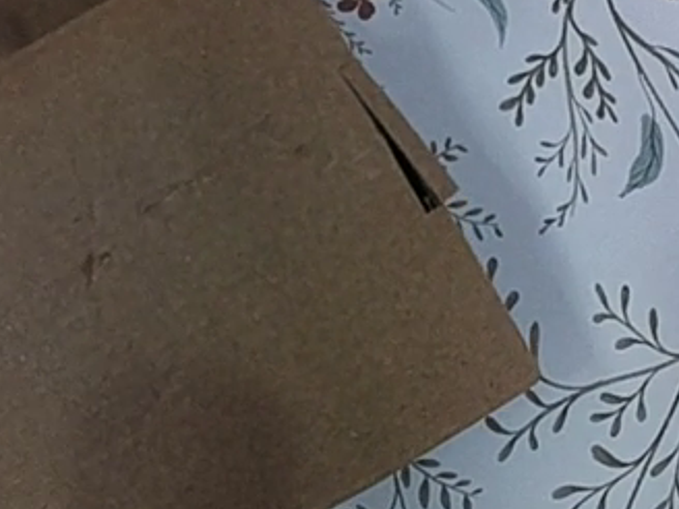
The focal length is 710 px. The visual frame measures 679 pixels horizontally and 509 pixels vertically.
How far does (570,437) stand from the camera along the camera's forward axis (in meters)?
0.183

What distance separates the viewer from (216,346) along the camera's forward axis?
117mm

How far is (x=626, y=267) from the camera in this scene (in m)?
0.190

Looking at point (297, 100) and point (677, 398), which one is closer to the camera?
point (297, 100)

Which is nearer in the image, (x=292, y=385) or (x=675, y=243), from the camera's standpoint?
(x=292, y=385)

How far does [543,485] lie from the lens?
0.181m

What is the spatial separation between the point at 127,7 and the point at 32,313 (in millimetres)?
59

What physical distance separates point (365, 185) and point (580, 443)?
0.354 ft

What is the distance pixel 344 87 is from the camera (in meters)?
0.124

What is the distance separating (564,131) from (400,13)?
57mm

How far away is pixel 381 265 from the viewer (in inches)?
4.75

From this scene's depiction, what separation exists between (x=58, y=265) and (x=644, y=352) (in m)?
0.155

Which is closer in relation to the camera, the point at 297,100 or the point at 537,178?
the point at 297,100

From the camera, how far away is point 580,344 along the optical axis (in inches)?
7.33

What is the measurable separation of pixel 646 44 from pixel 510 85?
0.050 metres

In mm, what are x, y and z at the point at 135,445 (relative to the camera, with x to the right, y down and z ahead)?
(-35, 32, 114)

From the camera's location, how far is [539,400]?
0.183m

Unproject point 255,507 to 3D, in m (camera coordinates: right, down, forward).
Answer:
(-0.014, 0.043, 0.115)

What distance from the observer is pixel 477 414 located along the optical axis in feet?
0.395

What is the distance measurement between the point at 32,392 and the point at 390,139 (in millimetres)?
77

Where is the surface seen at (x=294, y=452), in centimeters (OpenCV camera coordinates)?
(-0.8, 3.3, 11.6)
